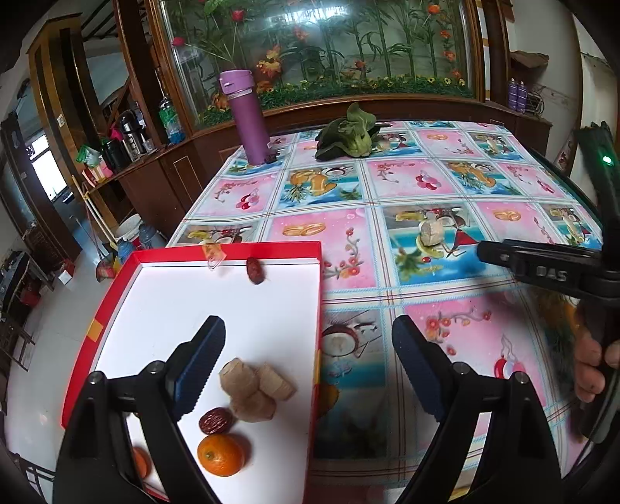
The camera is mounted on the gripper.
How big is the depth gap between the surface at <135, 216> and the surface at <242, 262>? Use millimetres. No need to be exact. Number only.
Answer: 1223
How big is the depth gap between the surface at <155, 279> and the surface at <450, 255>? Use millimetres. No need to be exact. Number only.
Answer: 38
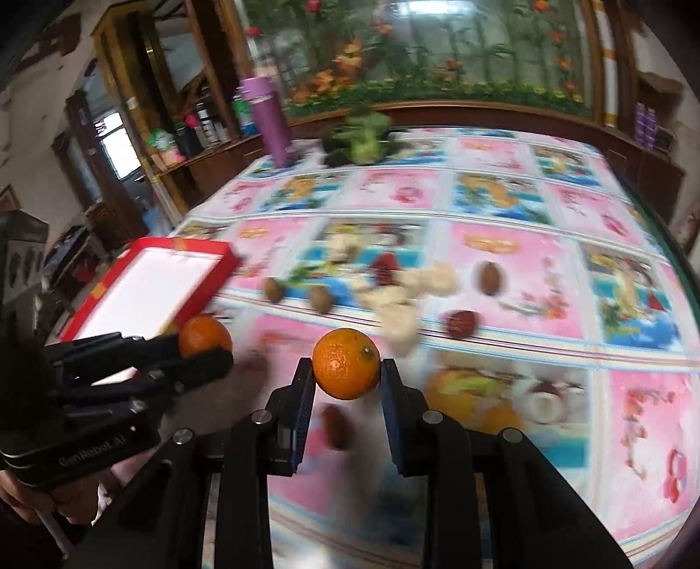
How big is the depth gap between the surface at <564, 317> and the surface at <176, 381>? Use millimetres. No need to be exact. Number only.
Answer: 50
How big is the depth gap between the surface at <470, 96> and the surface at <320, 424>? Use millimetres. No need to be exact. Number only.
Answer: 721
